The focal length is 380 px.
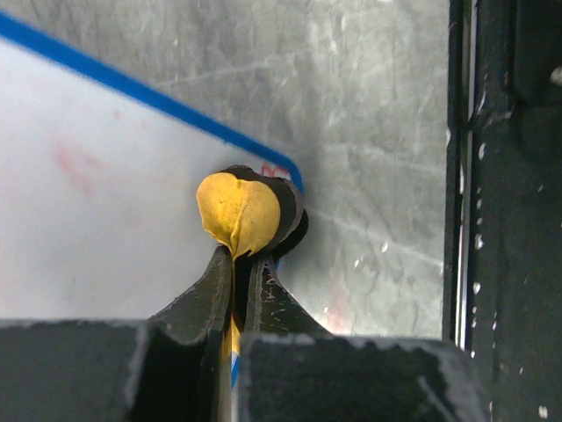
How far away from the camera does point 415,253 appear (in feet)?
0.572

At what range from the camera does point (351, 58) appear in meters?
0.173

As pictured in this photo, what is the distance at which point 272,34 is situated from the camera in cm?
18.1

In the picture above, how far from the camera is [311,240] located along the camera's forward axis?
0.611ft

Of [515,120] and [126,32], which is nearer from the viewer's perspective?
[515,120]

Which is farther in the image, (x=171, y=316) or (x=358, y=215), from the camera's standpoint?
(x=358, y=215)

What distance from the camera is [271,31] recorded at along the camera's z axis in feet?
0.595

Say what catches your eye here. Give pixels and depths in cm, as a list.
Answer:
- black rail (543, 220): 15.9 cm

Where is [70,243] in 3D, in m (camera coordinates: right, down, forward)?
(-0.061, 0.009, 0.106)

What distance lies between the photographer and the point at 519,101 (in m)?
0.156

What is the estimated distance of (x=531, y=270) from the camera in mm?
162

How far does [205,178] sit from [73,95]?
52 mm

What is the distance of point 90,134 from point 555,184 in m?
0.173

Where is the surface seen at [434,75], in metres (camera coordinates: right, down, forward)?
(0.066, -0.058, 0.165)

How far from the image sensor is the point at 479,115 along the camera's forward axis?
0.531ft

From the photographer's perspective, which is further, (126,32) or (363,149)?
(126,32)

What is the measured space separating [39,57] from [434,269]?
16.5cm
